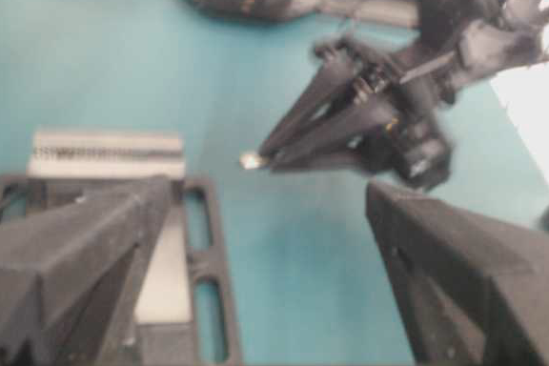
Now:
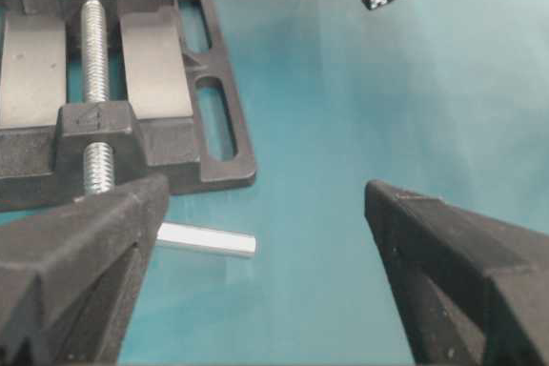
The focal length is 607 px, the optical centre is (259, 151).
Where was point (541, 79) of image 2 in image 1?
hidden
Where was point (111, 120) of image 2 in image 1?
hidden
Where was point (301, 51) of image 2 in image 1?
[294, 252]
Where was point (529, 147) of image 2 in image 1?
hidden
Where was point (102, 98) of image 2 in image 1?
hidden
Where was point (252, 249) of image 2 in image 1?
out of view
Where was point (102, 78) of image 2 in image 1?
hidden
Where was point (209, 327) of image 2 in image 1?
out of view
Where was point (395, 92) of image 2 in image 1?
[379, 298]
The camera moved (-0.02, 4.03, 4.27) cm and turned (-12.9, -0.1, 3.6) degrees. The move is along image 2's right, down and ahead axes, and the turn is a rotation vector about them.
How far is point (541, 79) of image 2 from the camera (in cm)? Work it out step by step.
Match in image 1: hidden, so can't triangulate
Estimated depth ≈ 44.1 cm
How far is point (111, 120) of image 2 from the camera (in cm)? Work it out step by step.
Match in image 1: hidden, so can't triangulate
Estimated depth ≈ 29.1 cm
